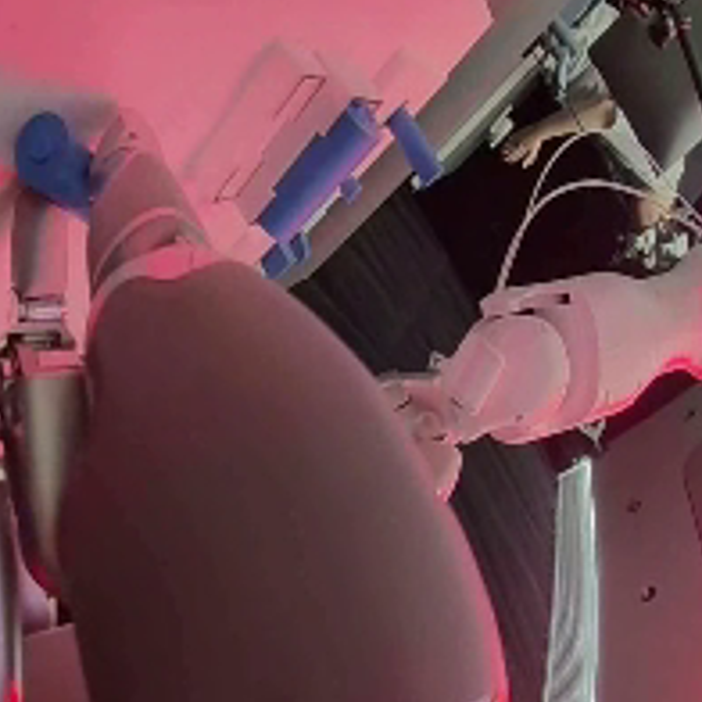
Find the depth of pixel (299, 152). The depth is 18.6 cm.
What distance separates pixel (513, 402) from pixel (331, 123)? Straight line: 29.4 cm.
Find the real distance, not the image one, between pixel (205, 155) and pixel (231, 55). roughly 4.1 cm
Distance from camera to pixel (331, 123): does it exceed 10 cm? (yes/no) yes
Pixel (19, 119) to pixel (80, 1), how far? I get 2.6 cm.
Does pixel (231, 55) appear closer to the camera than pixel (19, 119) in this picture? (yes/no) no
